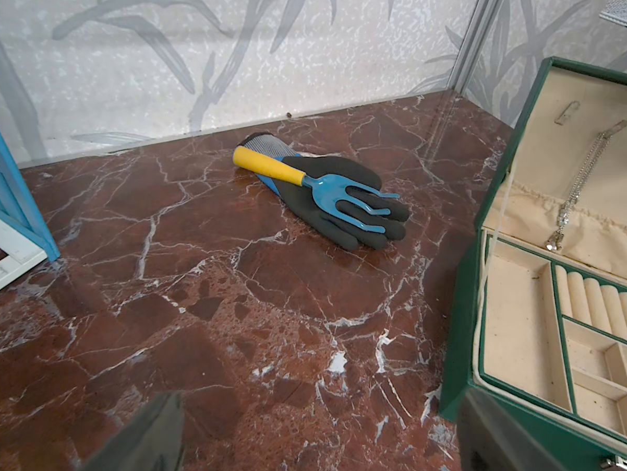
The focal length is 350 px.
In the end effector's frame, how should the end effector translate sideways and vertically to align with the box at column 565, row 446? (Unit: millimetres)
The gripper should go 173 millimetres to the right and 160 millimetres down.

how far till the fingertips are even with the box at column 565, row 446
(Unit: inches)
3.4 inches along the approach axis.

